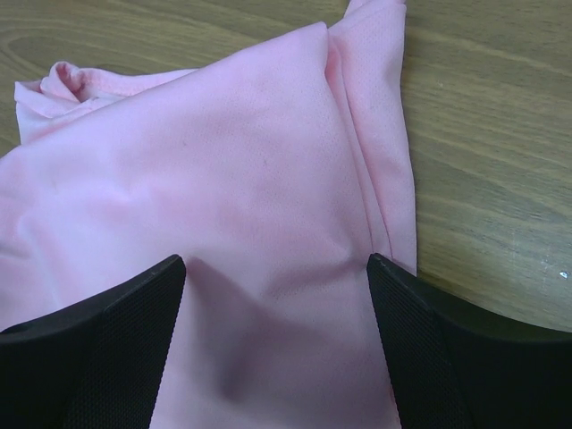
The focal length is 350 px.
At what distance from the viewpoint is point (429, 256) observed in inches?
5.78

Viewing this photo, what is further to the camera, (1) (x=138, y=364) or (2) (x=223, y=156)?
(2) (x=223, y=156)

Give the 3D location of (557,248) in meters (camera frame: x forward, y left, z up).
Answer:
(0.131, -0.101, -0.012)

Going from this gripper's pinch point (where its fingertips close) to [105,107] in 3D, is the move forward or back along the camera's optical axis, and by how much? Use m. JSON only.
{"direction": "forward", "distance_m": 0.029}

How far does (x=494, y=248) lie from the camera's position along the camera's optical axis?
0.453 ft

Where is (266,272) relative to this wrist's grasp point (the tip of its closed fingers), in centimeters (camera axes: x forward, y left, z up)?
(-0.6, 0.3, -0.3)

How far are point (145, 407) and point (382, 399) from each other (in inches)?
3.52

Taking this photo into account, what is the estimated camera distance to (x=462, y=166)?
144mm

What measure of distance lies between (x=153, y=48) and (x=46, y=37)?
99 millimetres

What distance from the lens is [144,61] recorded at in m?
0.21

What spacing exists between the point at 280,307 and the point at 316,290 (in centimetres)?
1.6

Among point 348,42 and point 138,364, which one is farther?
point 348,42

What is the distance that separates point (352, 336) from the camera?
13.9 centimetres

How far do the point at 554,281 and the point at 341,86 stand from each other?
11.0cm

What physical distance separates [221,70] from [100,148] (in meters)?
0.07

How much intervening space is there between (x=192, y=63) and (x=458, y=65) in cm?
13.6

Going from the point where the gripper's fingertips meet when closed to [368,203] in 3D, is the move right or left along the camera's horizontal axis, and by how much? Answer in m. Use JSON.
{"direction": "right", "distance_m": 0.038}

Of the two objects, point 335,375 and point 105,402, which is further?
point 335,375

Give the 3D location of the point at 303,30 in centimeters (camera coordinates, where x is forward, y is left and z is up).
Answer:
(14.1, -0.6, 7.5)

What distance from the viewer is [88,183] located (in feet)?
0.59

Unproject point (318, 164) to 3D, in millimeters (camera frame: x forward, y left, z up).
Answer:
(140, -12, 20)

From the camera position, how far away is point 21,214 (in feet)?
0.67

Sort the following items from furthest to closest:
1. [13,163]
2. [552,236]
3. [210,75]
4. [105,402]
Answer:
[13,163]
[210,75]
[552,236]
[105,402]

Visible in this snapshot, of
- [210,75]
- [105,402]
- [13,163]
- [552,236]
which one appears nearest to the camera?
[105,402]

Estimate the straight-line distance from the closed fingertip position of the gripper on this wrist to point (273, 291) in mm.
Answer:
13

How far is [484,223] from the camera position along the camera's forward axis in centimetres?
14.0

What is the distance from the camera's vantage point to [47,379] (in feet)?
0.22
